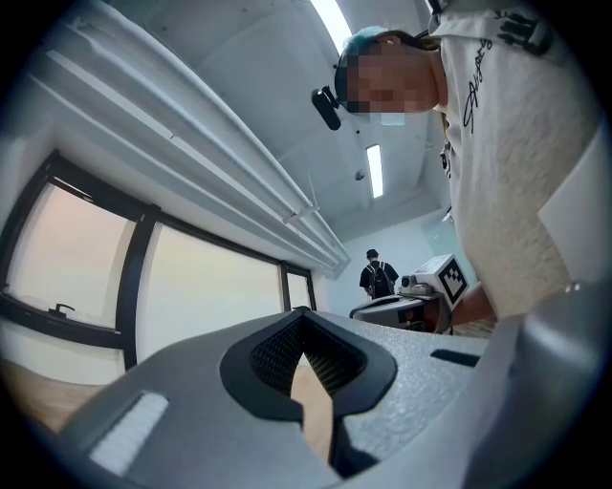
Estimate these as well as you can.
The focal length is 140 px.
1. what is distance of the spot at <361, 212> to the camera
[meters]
~3.770 meters.
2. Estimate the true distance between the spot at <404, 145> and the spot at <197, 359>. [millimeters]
~3502 millimeters.
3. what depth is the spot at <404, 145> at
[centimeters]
~219.3 centimeters.
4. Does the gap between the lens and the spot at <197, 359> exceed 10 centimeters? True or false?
False.
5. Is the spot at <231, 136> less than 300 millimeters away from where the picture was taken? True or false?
False.
